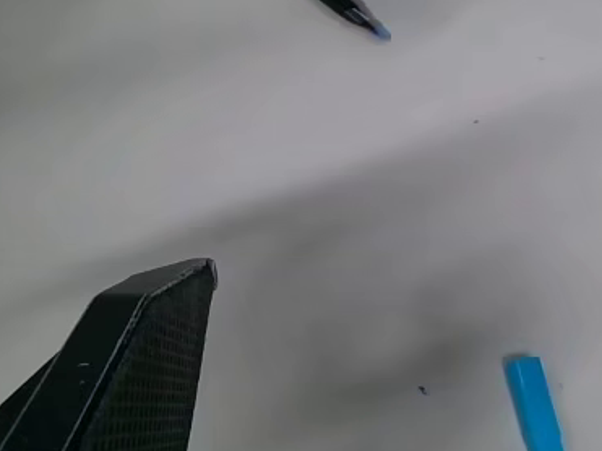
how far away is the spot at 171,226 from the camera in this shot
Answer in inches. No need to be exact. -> 9 inches.
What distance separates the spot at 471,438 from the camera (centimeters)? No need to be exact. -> 19 centimeters.
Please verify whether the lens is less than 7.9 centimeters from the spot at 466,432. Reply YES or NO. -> NO.
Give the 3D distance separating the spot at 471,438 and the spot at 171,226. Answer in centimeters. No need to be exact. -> 12 centimeters.
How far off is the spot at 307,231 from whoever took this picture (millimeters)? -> 229 millimeters.
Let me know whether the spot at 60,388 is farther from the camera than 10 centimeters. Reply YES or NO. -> NO.
